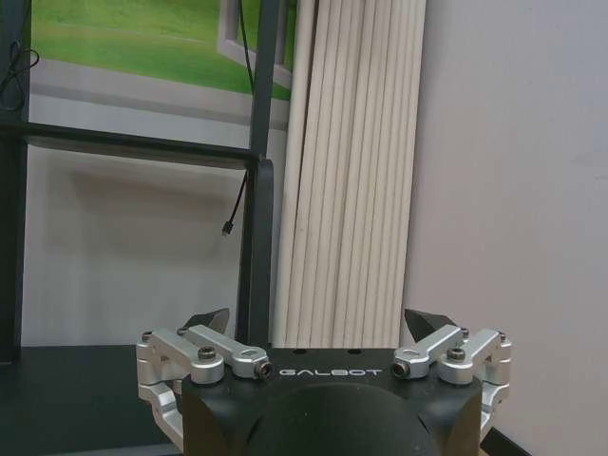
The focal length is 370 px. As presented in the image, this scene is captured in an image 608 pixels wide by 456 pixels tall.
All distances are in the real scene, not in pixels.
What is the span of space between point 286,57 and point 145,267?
0.702m

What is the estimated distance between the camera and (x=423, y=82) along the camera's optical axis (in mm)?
1075

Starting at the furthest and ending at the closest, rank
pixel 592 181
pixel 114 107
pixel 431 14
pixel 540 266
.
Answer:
pixel 431 14 > pixel 114 107 > pixel 540 266 > pixel 592 181

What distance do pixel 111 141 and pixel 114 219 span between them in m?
0.343

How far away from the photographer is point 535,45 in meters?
0.756

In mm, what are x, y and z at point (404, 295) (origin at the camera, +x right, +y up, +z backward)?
(318, -197, -1120)

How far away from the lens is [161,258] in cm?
100.9

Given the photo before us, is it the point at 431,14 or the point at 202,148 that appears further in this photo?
the point at 431,14

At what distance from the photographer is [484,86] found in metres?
0.871

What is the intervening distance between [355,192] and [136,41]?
681mm

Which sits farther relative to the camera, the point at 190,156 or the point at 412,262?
the point at 412,262

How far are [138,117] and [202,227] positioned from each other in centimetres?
32.9

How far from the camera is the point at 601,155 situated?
2.067 ft

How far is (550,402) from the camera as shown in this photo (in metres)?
0.689

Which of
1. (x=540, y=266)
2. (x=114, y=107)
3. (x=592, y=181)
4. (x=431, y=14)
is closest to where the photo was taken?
(x=592, y=181)

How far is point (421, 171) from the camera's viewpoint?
1.069 metres

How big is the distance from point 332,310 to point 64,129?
74.4cm

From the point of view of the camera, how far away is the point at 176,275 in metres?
1.027

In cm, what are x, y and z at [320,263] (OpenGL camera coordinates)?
(5.8, -8.8, -99.8)

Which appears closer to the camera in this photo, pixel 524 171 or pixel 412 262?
pixel 524 171

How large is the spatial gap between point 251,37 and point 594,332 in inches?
40.42

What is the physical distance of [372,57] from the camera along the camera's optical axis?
39.13 inches

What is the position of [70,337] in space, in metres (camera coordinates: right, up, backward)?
(-0.586, -0.275, -0.949)
